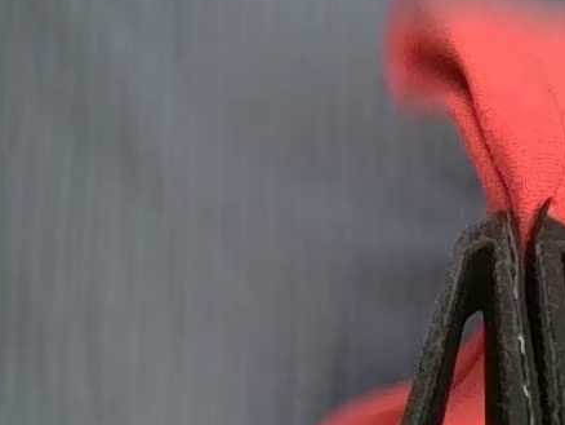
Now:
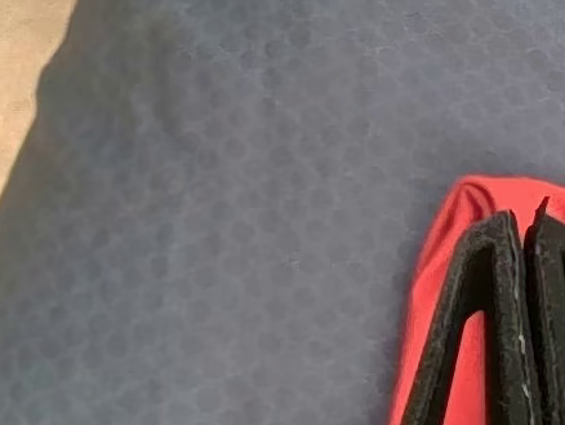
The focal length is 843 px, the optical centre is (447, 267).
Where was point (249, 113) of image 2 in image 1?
out of view
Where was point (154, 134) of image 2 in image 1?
out of view
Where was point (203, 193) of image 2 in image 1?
out of view
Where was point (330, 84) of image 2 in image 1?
out of view
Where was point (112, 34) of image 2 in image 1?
out of view
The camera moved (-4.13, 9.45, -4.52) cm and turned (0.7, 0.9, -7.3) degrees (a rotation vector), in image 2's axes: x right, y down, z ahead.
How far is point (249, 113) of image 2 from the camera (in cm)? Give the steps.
Same point in image 1: out of view, so can't triangulate
Depth: about 23.0 cm
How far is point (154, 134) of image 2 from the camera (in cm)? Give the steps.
Same point in image 1: out of view, so can't triangulate
Depth: about 23.2 cm
